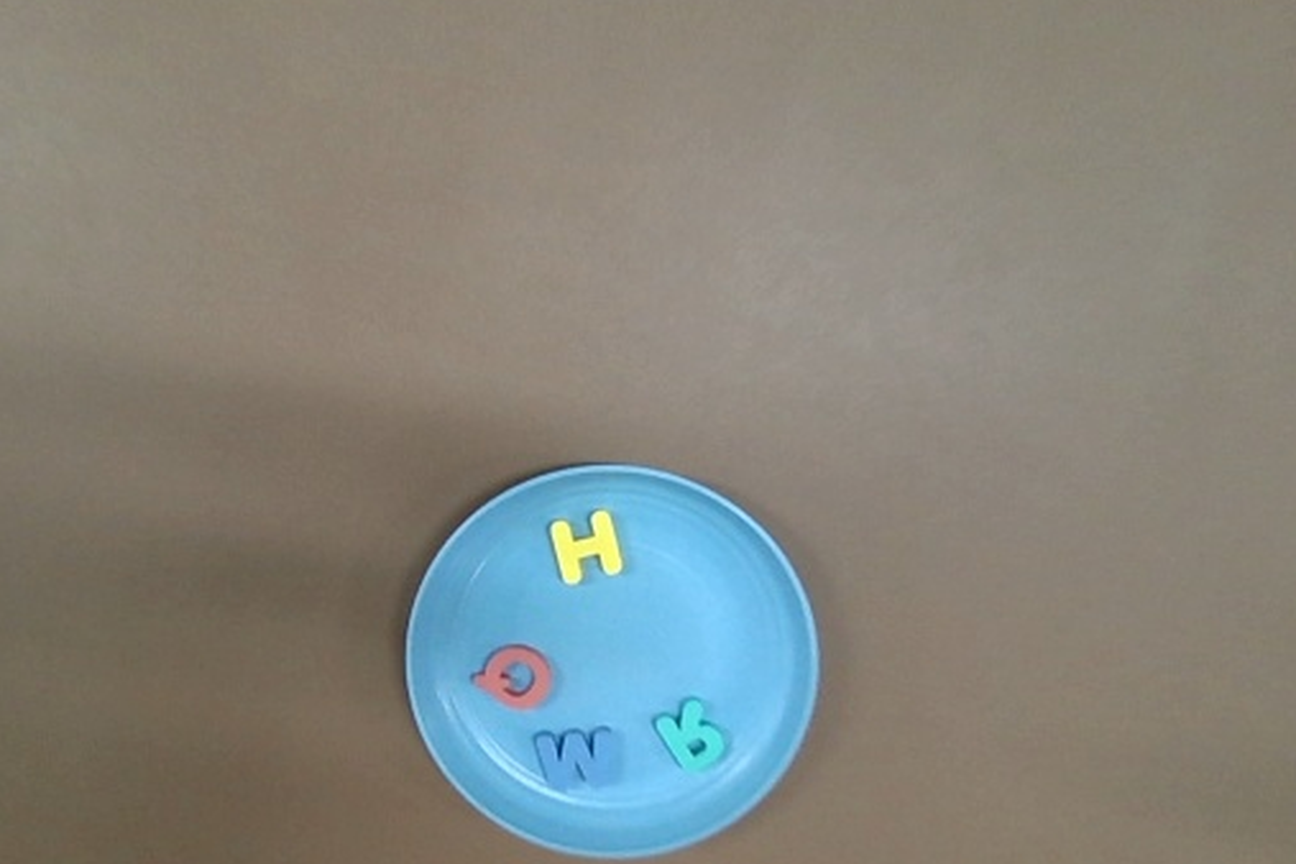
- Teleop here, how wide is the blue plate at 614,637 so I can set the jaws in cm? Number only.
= 19.5
